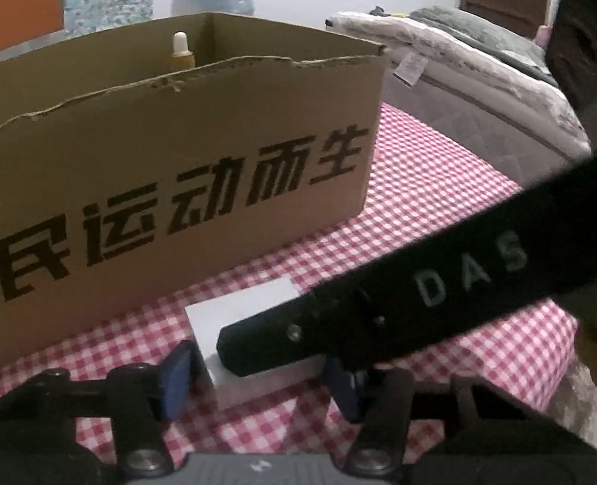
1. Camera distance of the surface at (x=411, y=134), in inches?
14.0 inches from the camera.
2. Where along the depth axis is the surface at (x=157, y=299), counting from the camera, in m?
Close to 0.177 meters.
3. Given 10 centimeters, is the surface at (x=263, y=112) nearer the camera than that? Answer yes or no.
no
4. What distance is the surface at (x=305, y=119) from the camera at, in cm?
Roughly 16.5 centimeters from the viewpoint.
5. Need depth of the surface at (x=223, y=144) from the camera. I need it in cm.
Roughly 14.8 centimeters from the viewpoint.
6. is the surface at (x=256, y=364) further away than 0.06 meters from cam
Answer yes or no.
yes
